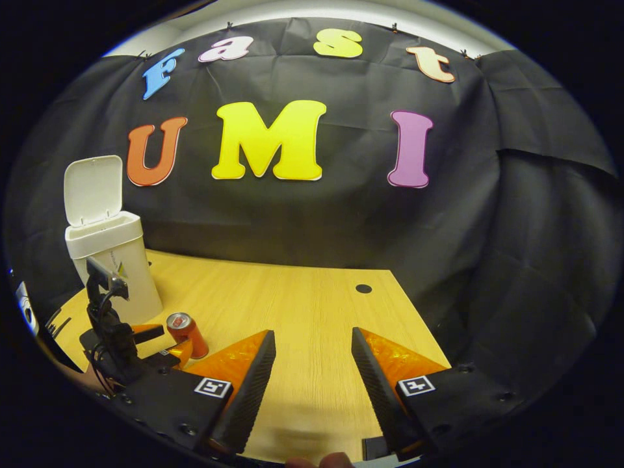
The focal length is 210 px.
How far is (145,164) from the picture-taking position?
0.57 m

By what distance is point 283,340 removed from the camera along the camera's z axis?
0.41 metres

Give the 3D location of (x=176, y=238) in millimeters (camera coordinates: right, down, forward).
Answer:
(-531, 17, 690)

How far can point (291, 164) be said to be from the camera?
23.66 inches

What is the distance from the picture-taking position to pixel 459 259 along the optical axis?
66.6 centimetres

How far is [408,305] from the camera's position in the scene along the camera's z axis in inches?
21.75

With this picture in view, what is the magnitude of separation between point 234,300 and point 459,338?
93.5cm

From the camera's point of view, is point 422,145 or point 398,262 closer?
point 422,145

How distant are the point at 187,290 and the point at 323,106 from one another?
77.7cm

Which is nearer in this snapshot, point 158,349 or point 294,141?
point 158,349

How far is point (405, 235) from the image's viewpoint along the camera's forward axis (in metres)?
0.70

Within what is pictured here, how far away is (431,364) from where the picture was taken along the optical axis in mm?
77

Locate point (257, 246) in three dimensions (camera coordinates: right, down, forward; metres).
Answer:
(-0.192, 0.050, 0.718)

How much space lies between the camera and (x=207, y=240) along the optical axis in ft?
2.30

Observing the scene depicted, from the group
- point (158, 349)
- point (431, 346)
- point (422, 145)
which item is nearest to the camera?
point (158, 349)

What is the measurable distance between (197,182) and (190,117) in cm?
28.9

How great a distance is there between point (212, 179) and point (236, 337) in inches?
21.38

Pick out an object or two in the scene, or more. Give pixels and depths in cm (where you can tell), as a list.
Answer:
- can (185, 334): 27.6 cm
- bin (116, 259)
